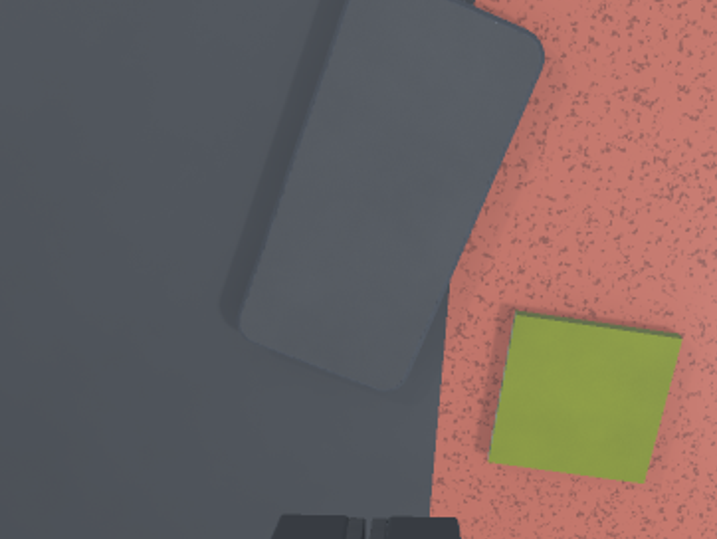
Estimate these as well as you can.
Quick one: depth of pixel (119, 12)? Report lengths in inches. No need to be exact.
14 inches.
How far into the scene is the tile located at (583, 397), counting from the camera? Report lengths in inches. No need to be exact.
14 inches.
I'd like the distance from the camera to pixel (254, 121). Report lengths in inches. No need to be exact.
14 inches.
